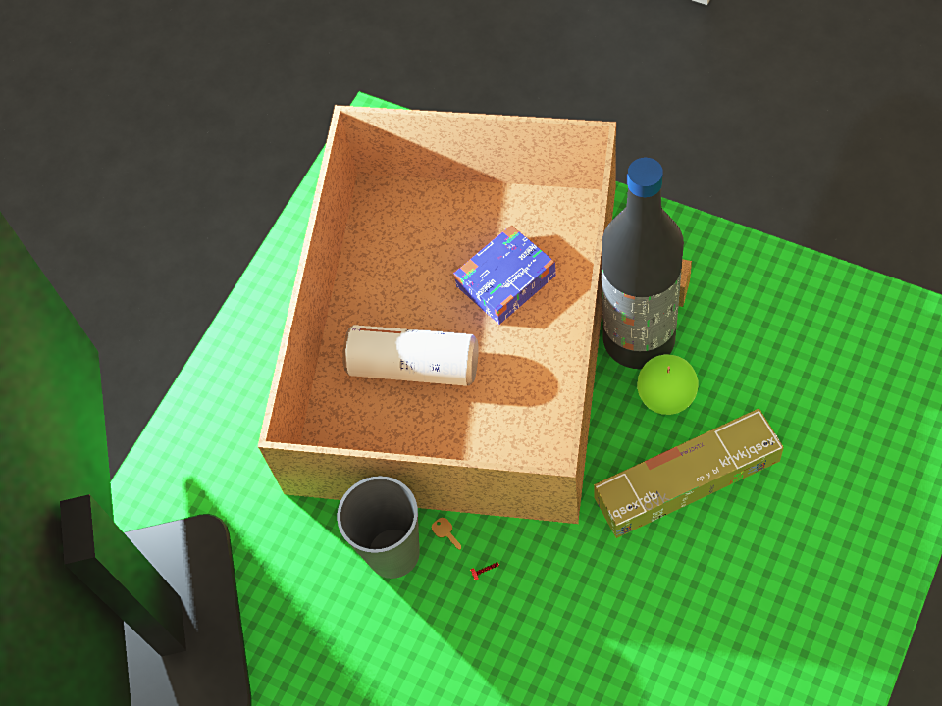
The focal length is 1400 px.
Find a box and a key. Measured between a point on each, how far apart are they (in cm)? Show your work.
Box: pixel (505, 274), depth ≈ 148.3 cm
Key: pixel (444, 530), depth ≈ 138.7 cm
Difference in the image plane ≈ 26.8 cm
Depth difference = 148.3 − 138.7 = 9.6 cm
Total distance = √(difference in the image plane² + depth difference²) = √(26.8² + 9.6²) = 28.5 cm
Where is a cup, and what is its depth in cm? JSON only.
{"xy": [382, 525], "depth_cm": 137.9}
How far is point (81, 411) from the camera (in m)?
1.268
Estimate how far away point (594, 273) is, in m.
1.373
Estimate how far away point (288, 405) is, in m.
1.391
